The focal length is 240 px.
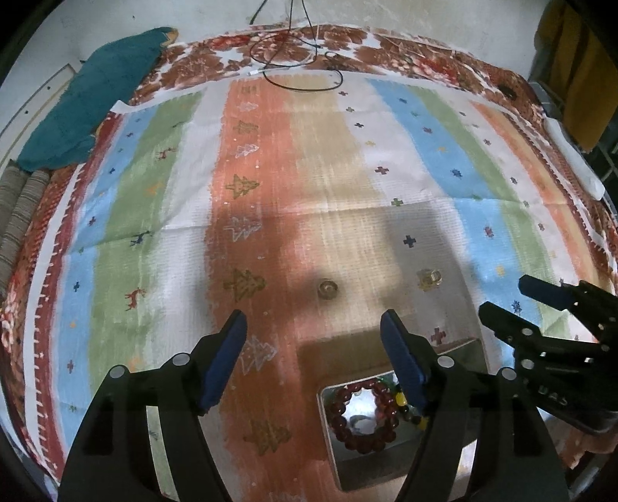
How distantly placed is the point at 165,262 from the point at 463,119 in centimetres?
66.2

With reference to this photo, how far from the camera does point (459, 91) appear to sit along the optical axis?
0.507m

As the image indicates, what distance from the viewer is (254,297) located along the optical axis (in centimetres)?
22.4

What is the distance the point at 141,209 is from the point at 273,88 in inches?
13.74

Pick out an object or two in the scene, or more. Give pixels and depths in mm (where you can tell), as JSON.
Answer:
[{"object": "striped cloth", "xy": [270, 173], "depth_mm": 299}, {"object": "black cable", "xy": [301, 61]}, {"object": "metal tray", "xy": [336, 460]}, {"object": "ring", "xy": [327, 287]}, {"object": "teal cloth", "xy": [96, 104]}, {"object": "dark red bead bracelet", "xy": [363, 417]}]

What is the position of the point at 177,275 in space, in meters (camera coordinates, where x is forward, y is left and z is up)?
(0.229, 0.142, -0.026)

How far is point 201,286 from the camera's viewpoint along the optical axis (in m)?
0.226

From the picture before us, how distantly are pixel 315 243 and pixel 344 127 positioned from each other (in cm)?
22.4

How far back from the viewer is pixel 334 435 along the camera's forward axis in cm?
16.2

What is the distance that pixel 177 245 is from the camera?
24.5 centimetres

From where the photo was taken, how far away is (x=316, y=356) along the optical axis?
0.204 metres

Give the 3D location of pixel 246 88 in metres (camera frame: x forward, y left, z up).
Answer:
(0.407, 0.134, 0.343)

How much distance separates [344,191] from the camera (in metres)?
0.290

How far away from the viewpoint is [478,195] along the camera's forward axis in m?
0.303

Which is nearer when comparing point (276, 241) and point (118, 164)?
point (276, 241)

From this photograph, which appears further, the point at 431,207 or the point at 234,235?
the point at 431,207

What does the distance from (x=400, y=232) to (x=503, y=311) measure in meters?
0.167
